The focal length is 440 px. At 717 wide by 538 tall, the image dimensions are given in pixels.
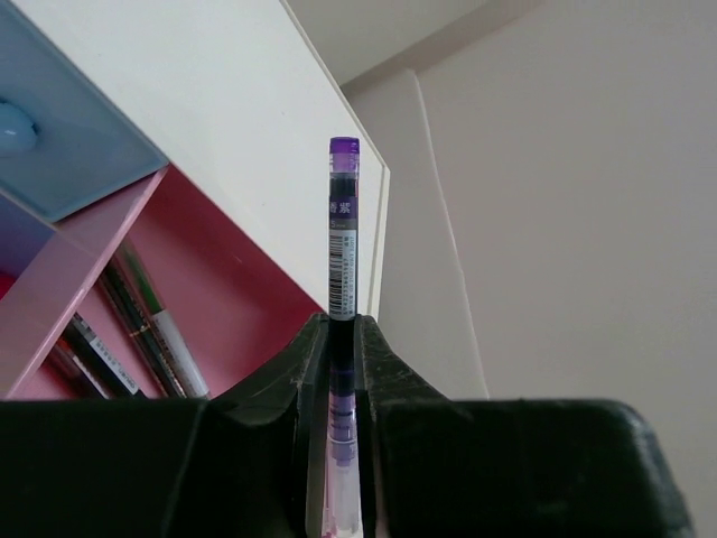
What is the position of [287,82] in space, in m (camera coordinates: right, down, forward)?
(-0.041, -0.107, 0.242)

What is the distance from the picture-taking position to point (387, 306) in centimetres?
60.4

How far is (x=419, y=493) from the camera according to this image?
3.1 cm

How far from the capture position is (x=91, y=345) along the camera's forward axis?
178 mm

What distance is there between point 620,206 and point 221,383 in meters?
0.456

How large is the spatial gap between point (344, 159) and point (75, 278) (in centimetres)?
8.9

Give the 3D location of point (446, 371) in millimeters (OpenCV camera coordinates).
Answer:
(108, 122, 556)

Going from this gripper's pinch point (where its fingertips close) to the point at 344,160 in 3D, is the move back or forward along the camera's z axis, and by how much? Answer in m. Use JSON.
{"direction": "back", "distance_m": 0.022}

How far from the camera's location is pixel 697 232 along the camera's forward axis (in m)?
0.443

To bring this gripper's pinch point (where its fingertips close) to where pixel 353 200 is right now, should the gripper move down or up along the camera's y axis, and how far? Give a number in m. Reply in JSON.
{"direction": "up", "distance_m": 0.039}

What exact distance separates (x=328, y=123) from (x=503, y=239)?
0.333m

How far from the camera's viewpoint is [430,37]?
0.587 m

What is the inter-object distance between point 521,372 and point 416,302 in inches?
6.19

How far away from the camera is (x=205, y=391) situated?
220 mm

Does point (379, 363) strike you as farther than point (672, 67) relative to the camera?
No

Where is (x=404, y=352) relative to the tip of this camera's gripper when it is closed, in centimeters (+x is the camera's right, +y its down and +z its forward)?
(6.4, 8.6, 43.4)

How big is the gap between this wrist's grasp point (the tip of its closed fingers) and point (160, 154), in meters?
0.087

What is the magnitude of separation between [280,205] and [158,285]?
0.075 meters

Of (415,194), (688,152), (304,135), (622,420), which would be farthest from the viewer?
(415,194)

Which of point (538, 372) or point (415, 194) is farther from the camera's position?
point (415, 194)

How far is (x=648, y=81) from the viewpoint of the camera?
47.9 cm

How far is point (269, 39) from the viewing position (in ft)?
0.773

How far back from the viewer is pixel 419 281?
1.924 feet

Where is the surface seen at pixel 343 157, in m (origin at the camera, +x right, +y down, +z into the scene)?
(-0.005, -0.034, 0.127)

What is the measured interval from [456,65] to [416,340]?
0.376 metres

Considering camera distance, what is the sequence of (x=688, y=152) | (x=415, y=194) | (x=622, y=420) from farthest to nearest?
(x=415, y=194)
(x=688, y=152)
(x=622, y=420)
